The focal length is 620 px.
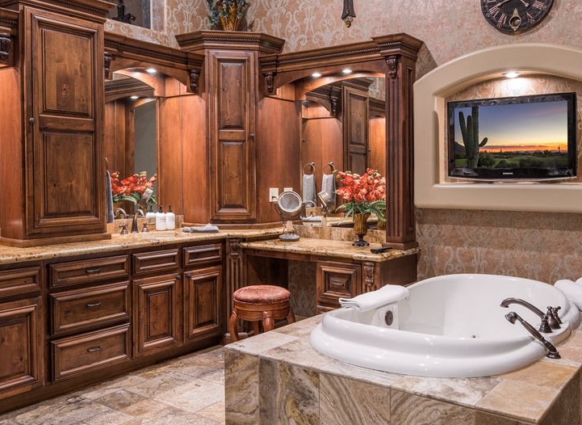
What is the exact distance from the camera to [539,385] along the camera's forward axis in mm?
2080

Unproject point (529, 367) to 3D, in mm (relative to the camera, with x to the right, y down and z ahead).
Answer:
(883, 573, 2264)

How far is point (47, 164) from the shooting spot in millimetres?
3631

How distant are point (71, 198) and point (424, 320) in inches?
87.9

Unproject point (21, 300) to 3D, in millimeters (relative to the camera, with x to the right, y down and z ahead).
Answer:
(-1438, 467, 3312)

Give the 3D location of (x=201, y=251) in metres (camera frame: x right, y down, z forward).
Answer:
(-0.62, 0.27, 4.29)

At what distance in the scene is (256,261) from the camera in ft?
15.1

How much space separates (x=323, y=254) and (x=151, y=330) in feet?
3.99

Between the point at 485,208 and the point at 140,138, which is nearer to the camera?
the point at 485,208

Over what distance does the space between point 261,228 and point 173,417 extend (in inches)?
71.7

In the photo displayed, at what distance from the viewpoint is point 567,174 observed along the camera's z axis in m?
3.62

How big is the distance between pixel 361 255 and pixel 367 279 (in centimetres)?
15

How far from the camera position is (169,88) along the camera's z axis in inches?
190

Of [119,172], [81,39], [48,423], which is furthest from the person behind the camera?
[119,172]

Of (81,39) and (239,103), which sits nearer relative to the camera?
(81,39)

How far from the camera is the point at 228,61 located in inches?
183

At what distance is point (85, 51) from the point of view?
381 cm

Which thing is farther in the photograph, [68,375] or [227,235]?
[227,235]

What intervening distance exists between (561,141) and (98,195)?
9.37ft

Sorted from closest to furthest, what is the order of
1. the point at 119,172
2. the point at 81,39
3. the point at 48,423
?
the point at 48,423 < the point at 81,39 < the point at 119,172

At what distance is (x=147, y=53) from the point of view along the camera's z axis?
4.39 meters

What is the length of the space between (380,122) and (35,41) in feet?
7.67

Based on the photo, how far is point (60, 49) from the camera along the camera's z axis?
3.68 meters
